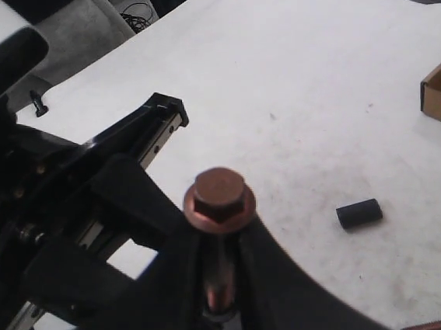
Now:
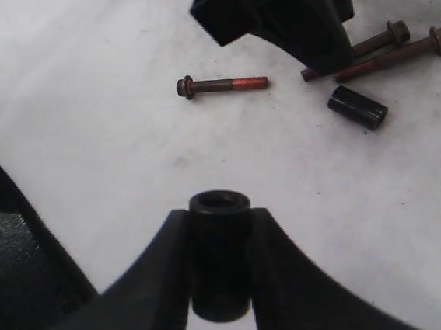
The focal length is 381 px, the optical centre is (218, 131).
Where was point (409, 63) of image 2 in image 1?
out of view
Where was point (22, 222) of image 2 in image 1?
out of view
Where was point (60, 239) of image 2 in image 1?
out of view
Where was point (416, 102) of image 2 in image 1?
out of view
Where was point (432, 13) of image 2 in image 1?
out of view
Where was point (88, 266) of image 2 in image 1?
out of view
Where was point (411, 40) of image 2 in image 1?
out of view
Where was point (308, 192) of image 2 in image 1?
out of view
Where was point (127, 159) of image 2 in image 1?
out of view
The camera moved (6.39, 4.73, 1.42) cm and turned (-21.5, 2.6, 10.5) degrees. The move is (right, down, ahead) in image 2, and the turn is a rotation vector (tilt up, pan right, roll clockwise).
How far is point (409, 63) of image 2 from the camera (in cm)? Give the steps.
In image 1: out of view, so can't triangulate
Depth by eye ≈ 26.1 cm
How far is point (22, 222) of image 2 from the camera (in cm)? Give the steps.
In image 1: out of view, so can't triangulate
Depth by eye ≈ 33.7 cm
